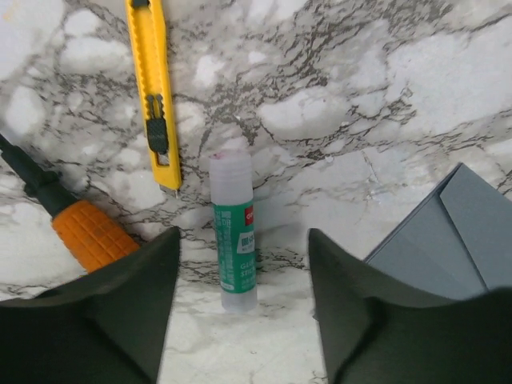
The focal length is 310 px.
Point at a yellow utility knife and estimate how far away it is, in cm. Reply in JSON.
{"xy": [145, 14], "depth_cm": 13.2}
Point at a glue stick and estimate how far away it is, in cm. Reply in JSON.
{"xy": [230, 166], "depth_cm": 14.2}
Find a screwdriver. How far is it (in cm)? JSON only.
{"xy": [97, 240], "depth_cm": 15.4}
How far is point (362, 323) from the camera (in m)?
0.073
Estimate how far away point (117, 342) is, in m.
0.081
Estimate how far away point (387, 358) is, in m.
0.062
